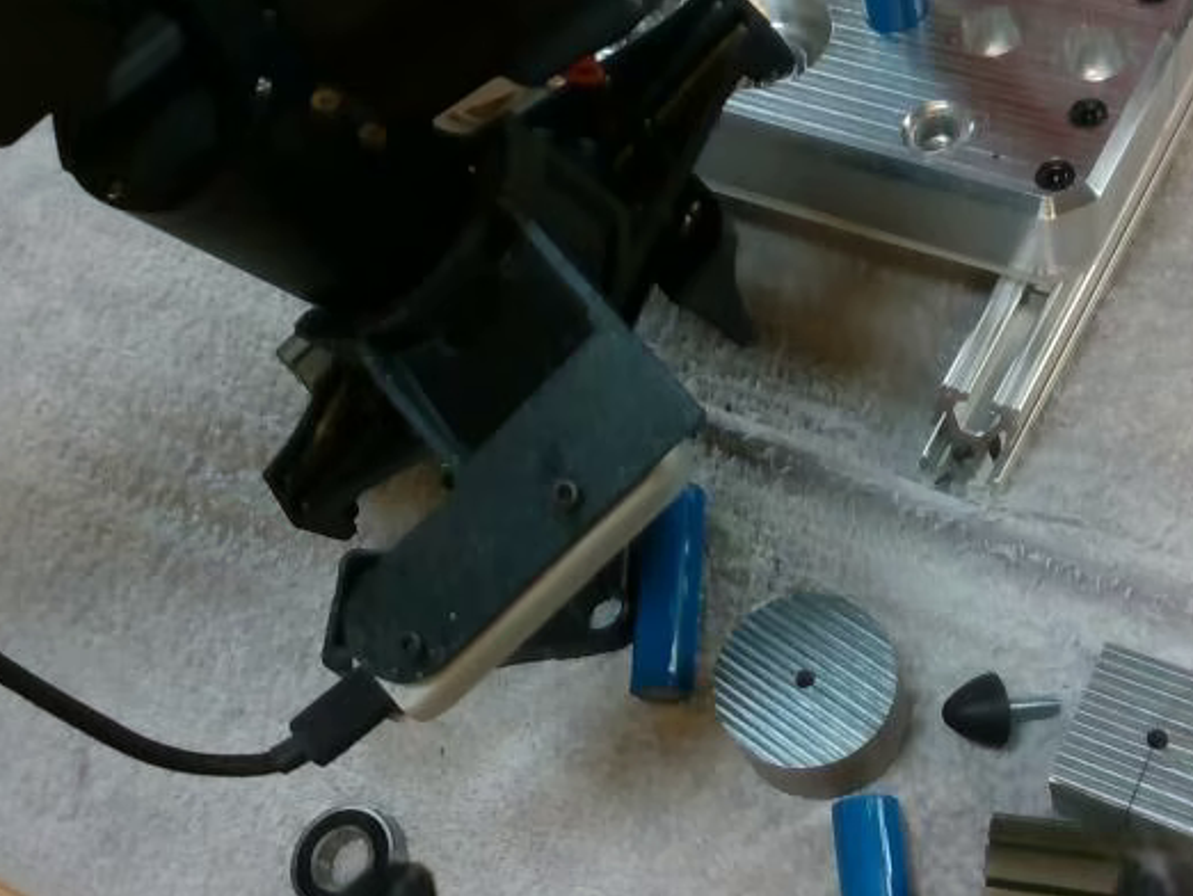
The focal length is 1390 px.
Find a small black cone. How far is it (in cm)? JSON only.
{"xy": [974, 714], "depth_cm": 36.4}
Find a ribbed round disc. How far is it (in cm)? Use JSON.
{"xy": [805, 689], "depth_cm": 36.2}
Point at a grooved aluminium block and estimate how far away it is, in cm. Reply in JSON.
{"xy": [1155, 737], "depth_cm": 33.7}
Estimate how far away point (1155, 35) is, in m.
0.388
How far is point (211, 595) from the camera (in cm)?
45.0
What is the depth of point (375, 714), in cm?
29.1
